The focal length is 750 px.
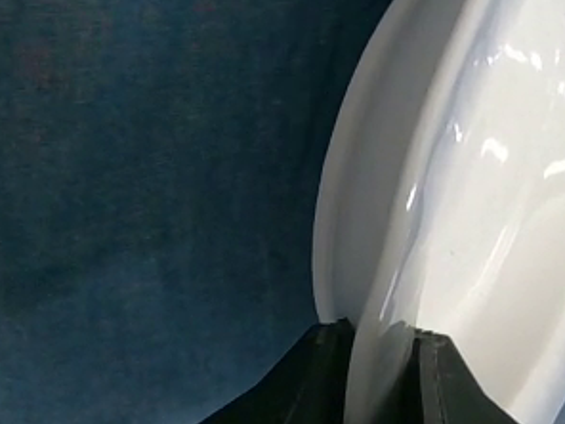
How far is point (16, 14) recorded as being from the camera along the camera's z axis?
124 millimetres

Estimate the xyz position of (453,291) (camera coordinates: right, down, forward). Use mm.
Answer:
(50, 23, 214)

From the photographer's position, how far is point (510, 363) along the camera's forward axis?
22.6cm

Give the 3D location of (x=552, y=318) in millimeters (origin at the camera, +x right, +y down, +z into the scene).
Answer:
(87, 34, 231)

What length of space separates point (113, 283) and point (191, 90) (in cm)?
4.1

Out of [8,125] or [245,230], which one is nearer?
[8,125]

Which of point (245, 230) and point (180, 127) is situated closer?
point (180, 127)

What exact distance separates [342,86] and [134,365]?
0.253 ft

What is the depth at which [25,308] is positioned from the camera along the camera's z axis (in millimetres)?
144

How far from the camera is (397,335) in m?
0.125

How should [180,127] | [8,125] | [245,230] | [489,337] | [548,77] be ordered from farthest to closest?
[489,337]
[548,77]
[245,230]
[180,127]
[8,125]

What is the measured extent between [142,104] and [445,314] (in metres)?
0.113

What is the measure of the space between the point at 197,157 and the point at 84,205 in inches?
0.97

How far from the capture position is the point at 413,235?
12.2cm

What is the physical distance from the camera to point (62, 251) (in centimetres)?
14.4

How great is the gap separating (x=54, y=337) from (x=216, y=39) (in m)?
0.065

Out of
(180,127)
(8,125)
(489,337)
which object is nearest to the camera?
(8,125)

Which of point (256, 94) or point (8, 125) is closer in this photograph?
point (8, 125)

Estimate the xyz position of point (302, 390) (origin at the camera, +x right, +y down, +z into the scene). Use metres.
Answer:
(0.003, 0.026, 0.107)

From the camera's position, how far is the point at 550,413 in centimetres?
23.8

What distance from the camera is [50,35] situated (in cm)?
12.9

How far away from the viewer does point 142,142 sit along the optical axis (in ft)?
0.482
